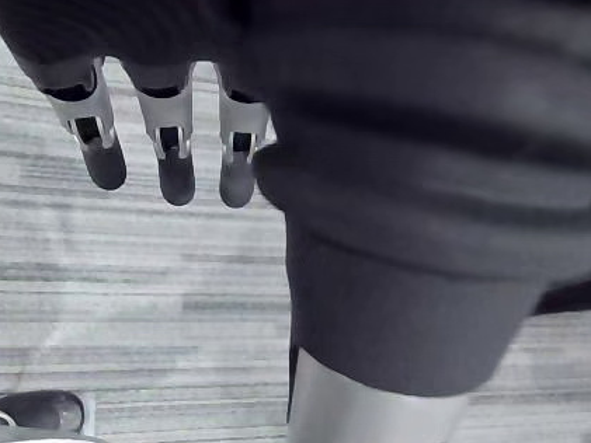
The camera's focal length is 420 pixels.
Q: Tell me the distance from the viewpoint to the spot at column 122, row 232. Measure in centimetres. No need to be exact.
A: 59cm
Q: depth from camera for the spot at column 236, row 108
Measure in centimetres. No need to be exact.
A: 15cm
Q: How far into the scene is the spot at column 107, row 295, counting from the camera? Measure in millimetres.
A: 564mm
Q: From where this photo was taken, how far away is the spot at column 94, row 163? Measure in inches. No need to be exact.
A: 6in
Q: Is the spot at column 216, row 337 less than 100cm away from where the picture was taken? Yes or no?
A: yes
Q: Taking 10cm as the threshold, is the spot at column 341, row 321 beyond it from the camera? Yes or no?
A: no
